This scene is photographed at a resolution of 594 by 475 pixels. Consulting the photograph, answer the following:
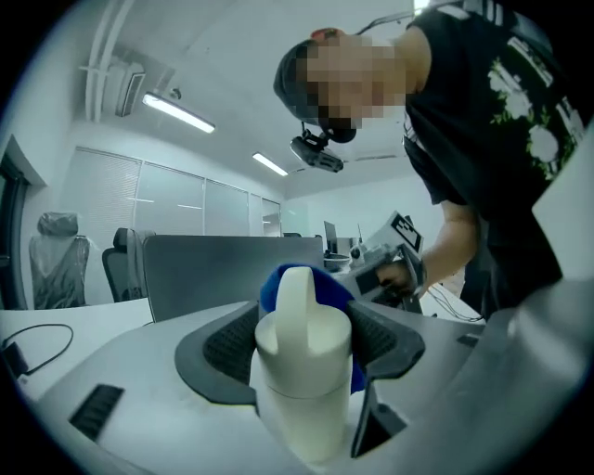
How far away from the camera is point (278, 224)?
4.409 meters

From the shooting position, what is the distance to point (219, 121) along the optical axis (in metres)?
2.173

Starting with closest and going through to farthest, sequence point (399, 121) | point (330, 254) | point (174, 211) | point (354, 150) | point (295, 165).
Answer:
point (330, 254), point (174, 211), point (399, 121), point (354, 150), point (295, 165)

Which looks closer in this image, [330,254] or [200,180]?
[330,254]

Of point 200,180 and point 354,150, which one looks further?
point 354,150

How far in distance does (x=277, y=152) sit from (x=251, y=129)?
1.066m

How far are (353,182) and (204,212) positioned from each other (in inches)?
149.06

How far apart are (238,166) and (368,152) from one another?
349.6 centimetres

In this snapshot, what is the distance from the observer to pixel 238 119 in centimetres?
223.3

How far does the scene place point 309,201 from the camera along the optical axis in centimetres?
430.5

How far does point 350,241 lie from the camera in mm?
2215

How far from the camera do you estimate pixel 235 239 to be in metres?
0.285

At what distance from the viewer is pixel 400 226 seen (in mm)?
173

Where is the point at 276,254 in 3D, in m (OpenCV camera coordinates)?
(-0.073, 0.059, 0.414)

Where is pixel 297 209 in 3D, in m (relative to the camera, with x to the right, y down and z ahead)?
(-0.101, -0.838, 4.455)

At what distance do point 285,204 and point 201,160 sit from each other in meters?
2.843

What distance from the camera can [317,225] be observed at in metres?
4.151

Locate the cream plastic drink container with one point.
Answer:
(302, 390)
